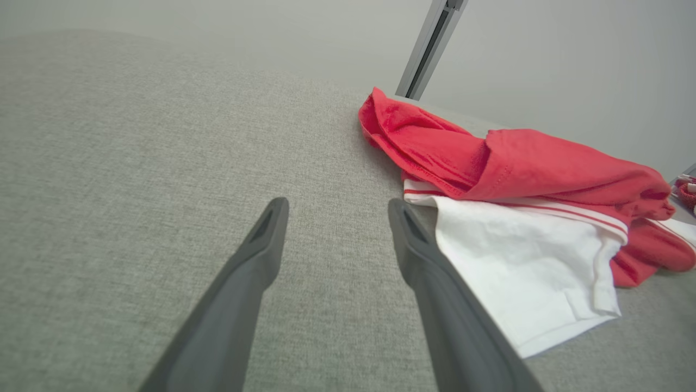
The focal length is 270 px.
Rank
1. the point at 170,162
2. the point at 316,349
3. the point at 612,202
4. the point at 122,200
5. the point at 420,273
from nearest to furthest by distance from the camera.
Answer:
the point at 420,273, the point at 316,349, the point at 122,200, the point at 170,162, the point at 612,202

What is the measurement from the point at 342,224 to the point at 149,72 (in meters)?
0.24

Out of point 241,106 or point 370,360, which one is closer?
point 370,360

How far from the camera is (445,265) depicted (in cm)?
7.3

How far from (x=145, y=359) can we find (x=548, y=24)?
0.85 meters

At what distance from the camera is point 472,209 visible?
169 mm

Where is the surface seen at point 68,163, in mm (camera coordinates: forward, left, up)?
(150, 164, 14)

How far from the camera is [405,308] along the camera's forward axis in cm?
13.9

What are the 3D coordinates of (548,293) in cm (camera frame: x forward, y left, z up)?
(16.4, -12.7, -6.7)

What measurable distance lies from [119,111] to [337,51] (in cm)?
52.4

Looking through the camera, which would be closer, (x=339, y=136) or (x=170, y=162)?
(x=170, y=162)

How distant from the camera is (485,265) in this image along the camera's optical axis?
167mm

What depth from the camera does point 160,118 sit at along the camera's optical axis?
19.7 cm

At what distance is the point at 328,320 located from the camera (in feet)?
0.41

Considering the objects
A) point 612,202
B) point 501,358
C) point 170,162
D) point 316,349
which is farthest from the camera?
point 612,202

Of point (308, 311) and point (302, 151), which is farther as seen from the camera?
point (302, 151)

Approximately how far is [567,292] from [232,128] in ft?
0.86

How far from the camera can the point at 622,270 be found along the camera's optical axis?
0.19 metres

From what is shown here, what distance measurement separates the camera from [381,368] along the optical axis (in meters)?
0.12

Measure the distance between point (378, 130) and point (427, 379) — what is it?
0.549 ft

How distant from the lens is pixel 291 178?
0.18 meters

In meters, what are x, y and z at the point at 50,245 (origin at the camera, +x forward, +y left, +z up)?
(0.117, 0.138, -0.027)

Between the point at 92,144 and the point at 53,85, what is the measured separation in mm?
98
